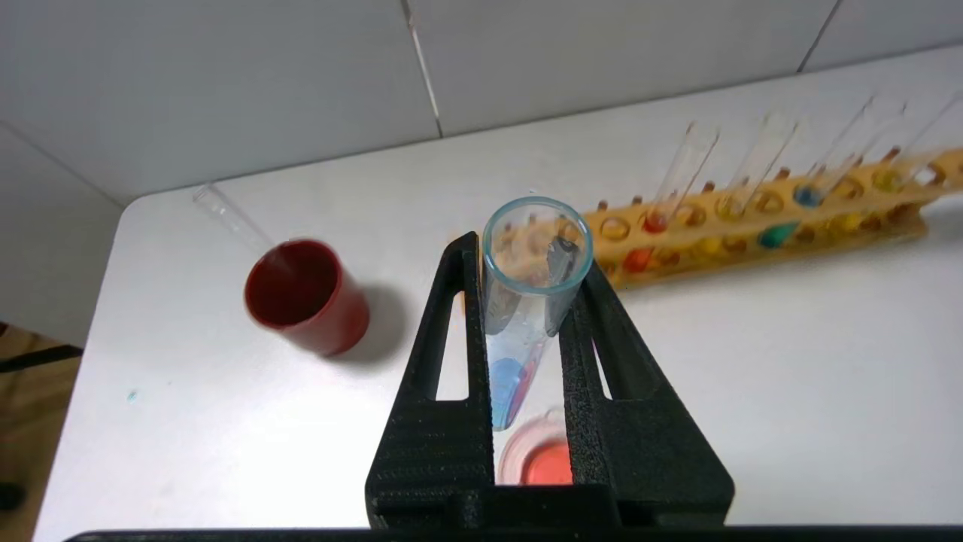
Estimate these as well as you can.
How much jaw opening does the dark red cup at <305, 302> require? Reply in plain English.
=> 7.9 centimeters wide.
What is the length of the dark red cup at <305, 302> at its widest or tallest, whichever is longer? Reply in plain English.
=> That's around 11.1 centimeters.
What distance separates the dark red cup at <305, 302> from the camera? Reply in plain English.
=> 46.1 centimeters from the camera.
